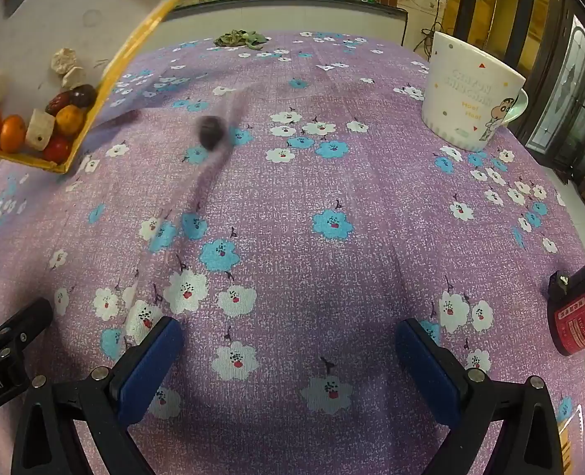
How far does the spot at (236, 59) lie from the point of view of this shot?
about 12.9 inches
What depth does the camera see the spot at (140, 192) at?
about 6.2 inches
Depth of the spot at (479, 178) from the viewer?
about 6.9 inches
how far away is the spot at (300, 307) from the camera in this shot
about 4.5 inches
Checking: how far is the spot at (165, 226) from my camera right now?
about 4.9 inches
Say which is nearer to the lens: the spot at (380, 241) or the spot at (386, 144).
the spot at (380, 241)
Let me check the distance from the spot at (300, 307) to the spot at (165, 226).
about 3.2 inches
